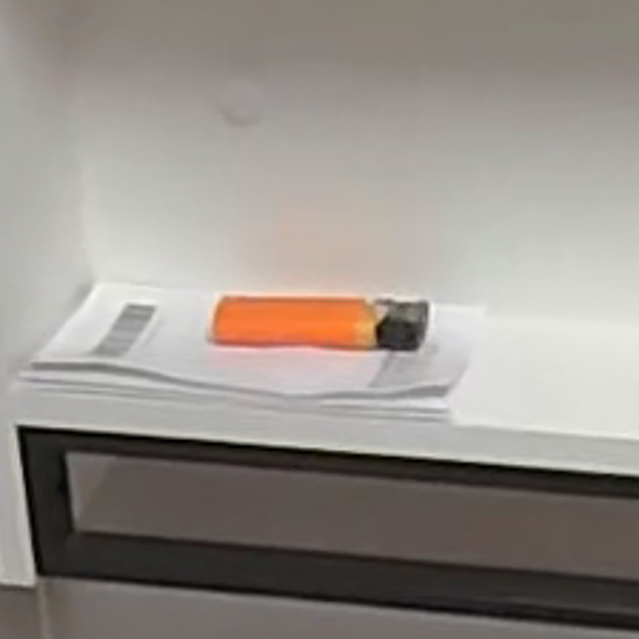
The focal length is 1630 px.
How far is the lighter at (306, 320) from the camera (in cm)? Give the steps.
Edges: (211, 322), (429, 325)
True span ~ 8.4 cm
Apparent span = sqrt((429 - 211)**2 + (325 - 322)**2) = 218 px
Depth = focal length * true span / apparent span = 1630 * 8.4 / 218 = 62.8 cm
